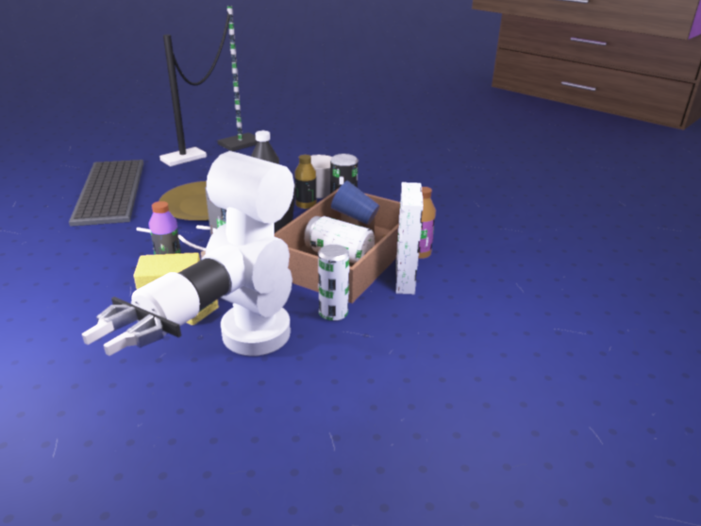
(1) What's the distance from my viewpoint to the cup @ [355, 203] in millimeters?
Solution: 1250
(2) Could you tell me how far apart the box @ [408, 237] and the jar @ [339, 234] really are in millimeters?
Solution: 176
(3) Note to self: check how much farther the spot at pixel [127, 170] is from the camera than the box @ [408, 237]. [millimeters]
Solution: 506
(4) Depth check: is the spot at pixel [460, 156] in front of the jar @ [339, 234] from the camera's point of view? Answer yes or no.
Solution: No
(5) how far is it the bottle @ [164, 230] to the spot at pixel [383, 261]
[millimeters]
Solution: 438
(6) What depth does the camera see the spot at pixel [225, 217] at in millimeters?
Solution: 1104
(7) How far off is the bottle @ [164, 230] from whoever took this picture in millimeters?
Solution: 1165
